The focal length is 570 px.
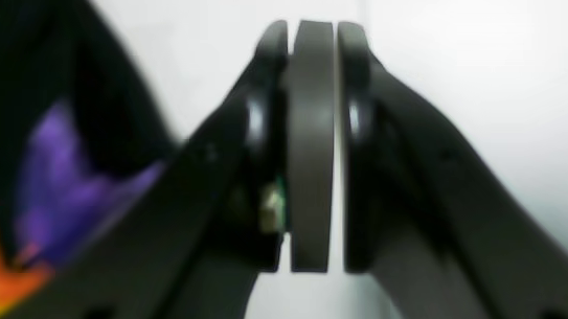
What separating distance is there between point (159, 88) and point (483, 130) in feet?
0.45

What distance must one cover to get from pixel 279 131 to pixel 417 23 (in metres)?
0.13

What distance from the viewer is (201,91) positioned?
9.62 inches

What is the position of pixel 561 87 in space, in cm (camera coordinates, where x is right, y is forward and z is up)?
(9.6, 19.0, 2.5)

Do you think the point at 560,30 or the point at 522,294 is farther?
the point at 560,30

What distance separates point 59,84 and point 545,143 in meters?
0.20

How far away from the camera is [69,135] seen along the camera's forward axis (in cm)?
24.7

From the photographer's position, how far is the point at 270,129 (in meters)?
0.09

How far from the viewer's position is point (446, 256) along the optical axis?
0.07 m

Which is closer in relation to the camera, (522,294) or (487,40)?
(522,294)

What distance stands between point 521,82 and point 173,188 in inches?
6.10

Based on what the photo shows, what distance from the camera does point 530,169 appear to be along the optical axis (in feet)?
0.64

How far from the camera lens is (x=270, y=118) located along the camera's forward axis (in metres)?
0.09

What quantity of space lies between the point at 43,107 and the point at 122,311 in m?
0.21

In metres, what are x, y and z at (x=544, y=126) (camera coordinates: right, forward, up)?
(0.090, 0.192, 0.012)

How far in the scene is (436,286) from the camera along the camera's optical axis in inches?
2.90

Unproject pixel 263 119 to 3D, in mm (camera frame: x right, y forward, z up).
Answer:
(-3, 91, 7)

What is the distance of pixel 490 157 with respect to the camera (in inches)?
7.86

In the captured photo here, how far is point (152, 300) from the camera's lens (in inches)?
2.47
